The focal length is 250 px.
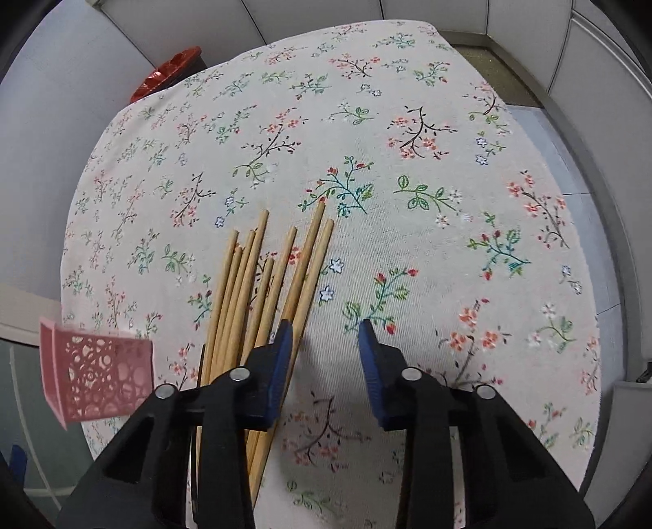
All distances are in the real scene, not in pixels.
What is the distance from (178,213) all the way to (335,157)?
14.8 cm

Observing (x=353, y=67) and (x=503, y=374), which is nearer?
(x=503, y=374)

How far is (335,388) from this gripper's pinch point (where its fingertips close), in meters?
0.033

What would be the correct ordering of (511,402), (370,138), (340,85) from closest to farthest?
(511,402) < (370,138) < (340,85)

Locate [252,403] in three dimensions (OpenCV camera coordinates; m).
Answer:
(-0.023, 0.044, 0.068)

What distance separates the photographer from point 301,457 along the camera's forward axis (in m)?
0.123

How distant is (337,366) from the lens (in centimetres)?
13.4

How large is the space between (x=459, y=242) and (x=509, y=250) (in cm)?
3.4

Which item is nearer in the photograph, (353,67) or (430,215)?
(430,215)

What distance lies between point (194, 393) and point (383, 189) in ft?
0.488

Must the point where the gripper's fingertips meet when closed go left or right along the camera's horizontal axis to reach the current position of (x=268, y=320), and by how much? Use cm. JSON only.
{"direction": "left", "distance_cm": 3.7}

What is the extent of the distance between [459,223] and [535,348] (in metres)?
0.090

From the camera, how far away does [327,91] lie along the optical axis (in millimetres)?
188

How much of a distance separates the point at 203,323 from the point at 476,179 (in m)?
0.215

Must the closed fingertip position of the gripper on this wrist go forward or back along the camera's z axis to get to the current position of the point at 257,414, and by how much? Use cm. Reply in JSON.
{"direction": "back", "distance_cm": 6.5}

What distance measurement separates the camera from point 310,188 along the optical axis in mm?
167

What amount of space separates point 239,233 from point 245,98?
16.4 centimetres

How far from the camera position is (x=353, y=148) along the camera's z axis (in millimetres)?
165

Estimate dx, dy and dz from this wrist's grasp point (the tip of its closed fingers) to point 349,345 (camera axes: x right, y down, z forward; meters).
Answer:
(0.012, 0.008, 0.007)

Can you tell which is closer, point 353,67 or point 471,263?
point 471,263

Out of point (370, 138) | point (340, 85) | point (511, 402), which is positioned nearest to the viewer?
point (511, 402)

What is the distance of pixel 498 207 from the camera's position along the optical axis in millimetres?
129

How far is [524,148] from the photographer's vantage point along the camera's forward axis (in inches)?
5.14

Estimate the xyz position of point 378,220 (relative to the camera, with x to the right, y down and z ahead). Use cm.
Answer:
(3.2, -2.8, 14.9)

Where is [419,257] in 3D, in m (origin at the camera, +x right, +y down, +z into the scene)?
(0.054, -0.005, 0.137)

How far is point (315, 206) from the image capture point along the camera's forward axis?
0.535 feet

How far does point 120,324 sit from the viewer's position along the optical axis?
0.192 m
